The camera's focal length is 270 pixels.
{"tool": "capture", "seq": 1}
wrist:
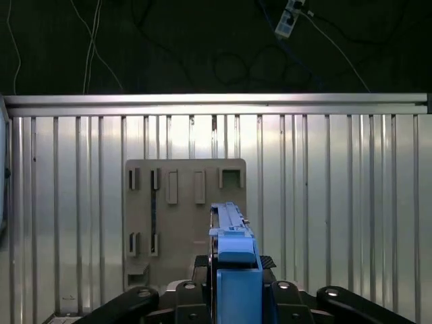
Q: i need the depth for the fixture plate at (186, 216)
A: approx. 18.1 inches
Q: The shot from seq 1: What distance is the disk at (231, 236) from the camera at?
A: approx. 5.6 inches
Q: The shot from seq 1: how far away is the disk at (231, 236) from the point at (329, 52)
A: approx. 55.6 inches
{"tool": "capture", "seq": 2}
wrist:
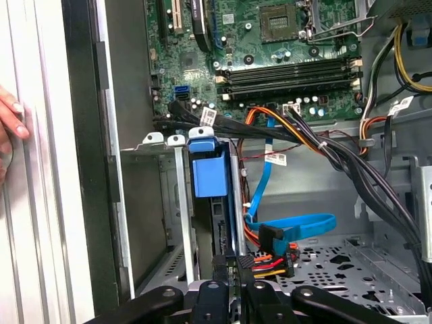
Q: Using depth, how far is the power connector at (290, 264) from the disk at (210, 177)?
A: approx. 3.2 inches
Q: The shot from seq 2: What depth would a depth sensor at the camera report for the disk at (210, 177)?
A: approx. 7.2 inches
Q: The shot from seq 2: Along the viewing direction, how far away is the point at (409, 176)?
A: approx. 11.9 inches
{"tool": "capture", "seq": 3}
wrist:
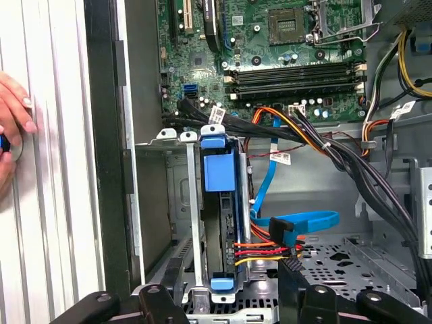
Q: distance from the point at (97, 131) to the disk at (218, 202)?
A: approx. 3.9 inches
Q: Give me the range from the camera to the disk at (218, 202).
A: approx. 7.8 inches
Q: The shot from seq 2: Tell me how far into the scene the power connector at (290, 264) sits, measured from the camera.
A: approx. 7.2 inches
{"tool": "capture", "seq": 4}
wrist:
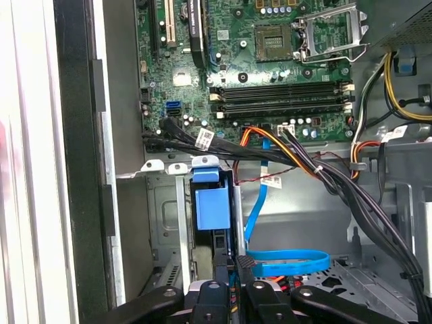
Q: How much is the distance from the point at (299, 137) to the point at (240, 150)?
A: approx. 4.0 inches
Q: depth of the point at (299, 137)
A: approx. 12.3 inches
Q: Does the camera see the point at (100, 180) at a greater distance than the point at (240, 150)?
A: no
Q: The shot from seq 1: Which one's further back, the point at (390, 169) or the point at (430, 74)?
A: the point at (430, 74)
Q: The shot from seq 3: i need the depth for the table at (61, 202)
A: approx. 15.0 inches
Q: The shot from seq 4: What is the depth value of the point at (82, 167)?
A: approx. 6.2 inches
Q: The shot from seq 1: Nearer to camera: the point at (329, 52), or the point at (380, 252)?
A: the point at (380, 252)
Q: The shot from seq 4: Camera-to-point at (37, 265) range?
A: approx. 13.4 inches
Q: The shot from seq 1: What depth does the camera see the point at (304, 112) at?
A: approx. 18.7 inches
